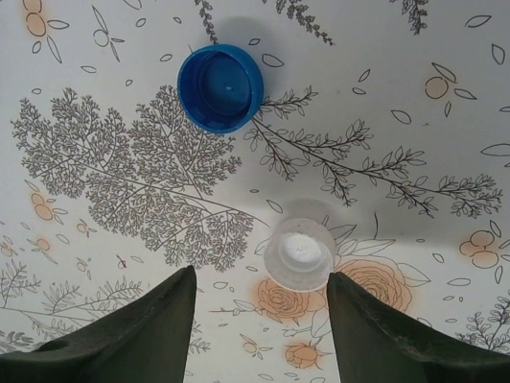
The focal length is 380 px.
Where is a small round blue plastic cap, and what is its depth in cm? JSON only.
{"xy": [220, 85], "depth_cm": 14.8}
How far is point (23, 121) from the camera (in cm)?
18.4
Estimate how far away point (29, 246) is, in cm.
22.8
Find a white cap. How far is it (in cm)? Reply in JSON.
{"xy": [300, 250], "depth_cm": 17.2}
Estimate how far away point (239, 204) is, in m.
0.173
